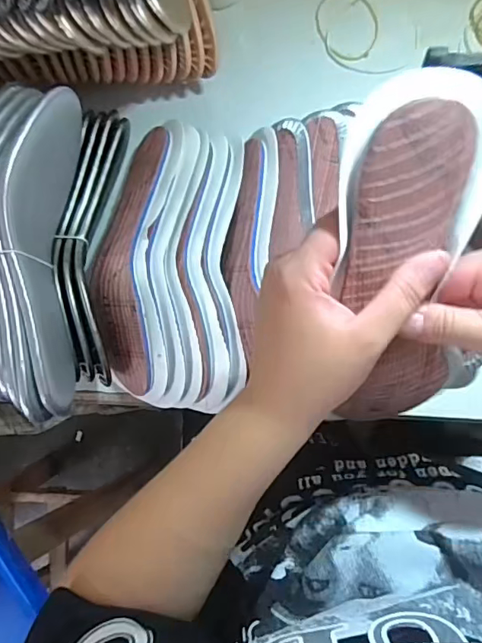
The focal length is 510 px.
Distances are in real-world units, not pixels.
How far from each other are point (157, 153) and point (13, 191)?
0.143 meters

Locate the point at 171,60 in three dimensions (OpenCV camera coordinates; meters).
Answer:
(-0.060, -0.221, 0.455)

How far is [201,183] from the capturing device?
453 mm

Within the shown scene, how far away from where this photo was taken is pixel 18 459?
1.270 meters

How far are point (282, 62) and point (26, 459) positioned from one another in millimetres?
1145

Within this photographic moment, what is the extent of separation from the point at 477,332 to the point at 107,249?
1.057 feet

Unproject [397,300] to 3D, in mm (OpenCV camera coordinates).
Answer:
(82, -9, 268)

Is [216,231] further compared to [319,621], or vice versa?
[216,231]

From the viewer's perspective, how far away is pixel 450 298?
290 mm

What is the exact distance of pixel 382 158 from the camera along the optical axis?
24.1 cm

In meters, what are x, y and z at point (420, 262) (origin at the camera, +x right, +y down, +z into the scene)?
(0.093, -0.029, 0.269)

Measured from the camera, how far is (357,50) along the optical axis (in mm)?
486

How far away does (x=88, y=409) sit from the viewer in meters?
1.280

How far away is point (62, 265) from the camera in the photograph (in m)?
0.421

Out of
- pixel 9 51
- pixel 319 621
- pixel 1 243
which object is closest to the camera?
pixel 319 621

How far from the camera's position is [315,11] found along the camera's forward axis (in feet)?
1.630

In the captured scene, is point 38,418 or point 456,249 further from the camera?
point 38,418

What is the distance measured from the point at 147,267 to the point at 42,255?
3.24 inches

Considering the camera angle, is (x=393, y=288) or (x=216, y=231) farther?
(x=216, y=231)

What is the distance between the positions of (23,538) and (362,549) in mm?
673

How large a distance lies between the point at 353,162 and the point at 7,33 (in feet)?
0.979

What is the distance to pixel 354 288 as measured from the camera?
11.07 inches

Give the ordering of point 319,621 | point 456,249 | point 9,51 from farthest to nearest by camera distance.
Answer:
point 9,51 > point 456,249 > point 319,621
